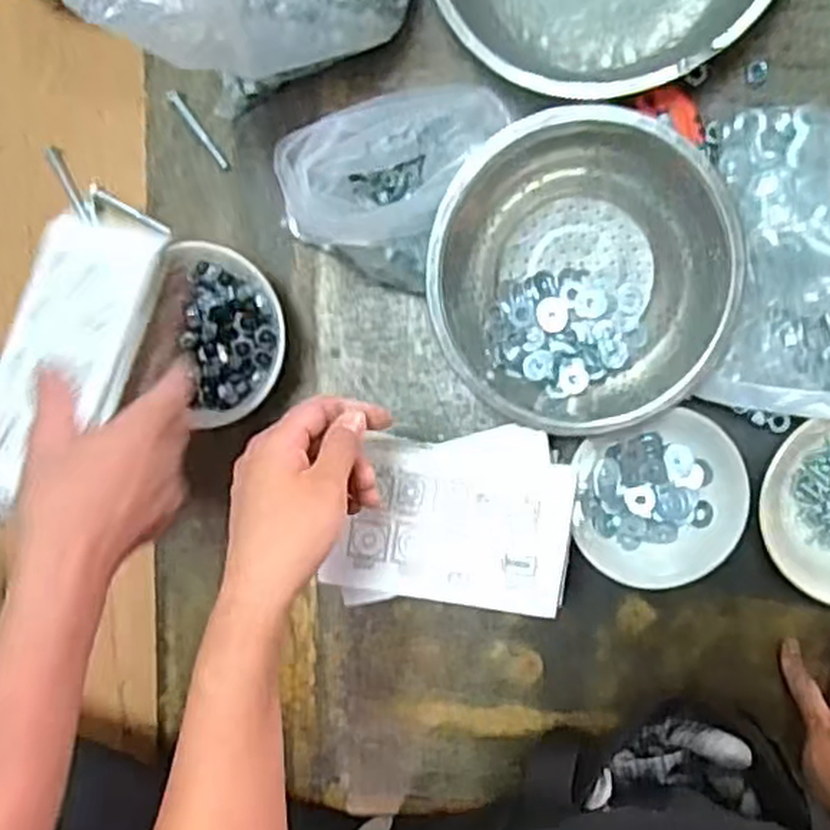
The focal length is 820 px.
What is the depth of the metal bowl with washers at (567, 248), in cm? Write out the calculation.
Edge pixels: (586, 105), (586, 436)
Real size: about 23.3 cm
Size in the image = 436 - 105 = 331 px
Distance from the camera = focal length * real size / size in the image = 820 * 23.3 / 331 = 57.7 cm
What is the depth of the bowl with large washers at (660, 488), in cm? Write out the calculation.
Edge pixels: (672, 409), (671, 589)
Real size: about 13.9 cm
Size in the image = sqrt((672 - 671)^2 + (589 - 409)^2) = 180 px
Distance from the camera = focal length * real size / size in the image = 820 * 13.9 / 180 = 63.3 cm
